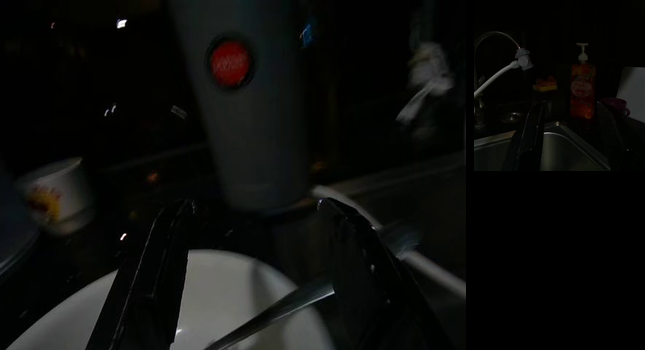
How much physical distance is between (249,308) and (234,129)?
6.61 inches

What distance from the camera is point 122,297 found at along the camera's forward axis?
0.209 feet

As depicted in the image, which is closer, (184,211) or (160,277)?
(160,277)

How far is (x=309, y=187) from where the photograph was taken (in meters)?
0.346

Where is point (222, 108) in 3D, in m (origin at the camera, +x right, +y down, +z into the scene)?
(-0.012, -0.061, 0.284)

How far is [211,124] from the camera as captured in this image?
0.969 feet

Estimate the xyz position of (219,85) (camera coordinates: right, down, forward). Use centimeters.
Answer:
(-1.3, -8.0, 27.3)

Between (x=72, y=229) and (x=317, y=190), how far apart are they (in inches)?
12.51

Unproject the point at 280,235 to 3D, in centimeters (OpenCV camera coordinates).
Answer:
(5.0, 7.0, 33.3)

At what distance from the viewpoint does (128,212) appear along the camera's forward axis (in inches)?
16.45

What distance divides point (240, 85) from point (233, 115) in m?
0.029

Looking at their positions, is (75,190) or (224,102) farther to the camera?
(75,190)

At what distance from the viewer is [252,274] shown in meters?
0.188

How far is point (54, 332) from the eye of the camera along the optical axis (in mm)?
184

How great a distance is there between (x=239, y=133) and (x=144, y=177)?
0.210m

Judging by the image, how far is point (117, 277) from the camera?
0.225 ft

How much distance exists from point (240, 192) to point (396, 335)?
25.7 cm

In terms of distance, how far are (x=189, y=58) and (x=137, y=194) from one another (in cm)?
24.7

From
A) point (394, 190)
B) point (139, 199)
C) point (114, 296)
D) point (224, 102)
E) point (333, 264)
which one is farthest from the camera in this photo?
point (139, 199)

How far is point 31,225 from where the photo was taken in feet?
1.189

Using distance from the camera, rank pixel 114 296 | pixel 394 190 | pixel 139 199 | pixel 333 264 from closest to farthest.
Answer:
pixel 114 296 < pixel 333 264 < pixel 394 190 < pixel 139 199

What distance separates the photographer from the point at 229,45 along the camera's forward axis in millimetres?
258

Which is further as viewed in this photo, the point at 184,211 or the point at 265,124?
the point at 265,124
